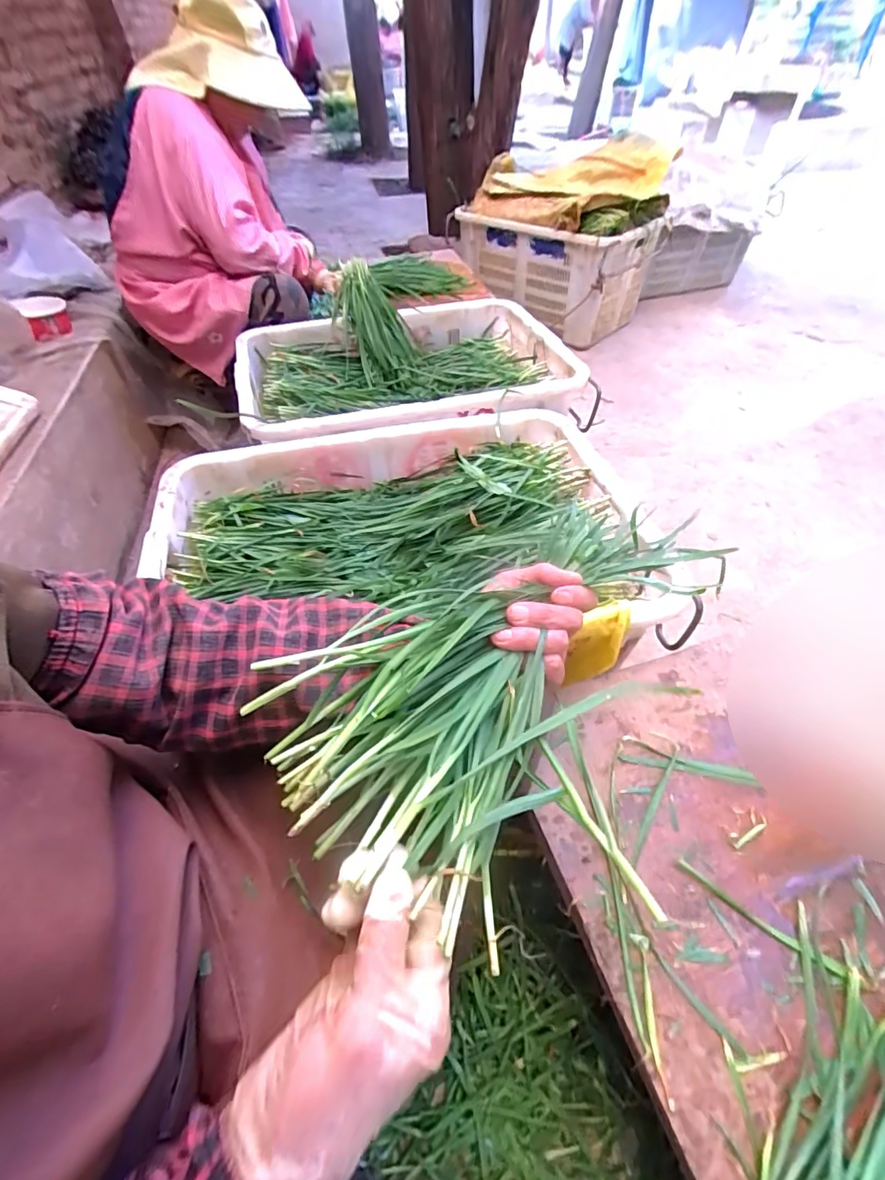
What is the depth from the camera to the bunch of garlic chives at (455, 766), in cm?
33.8
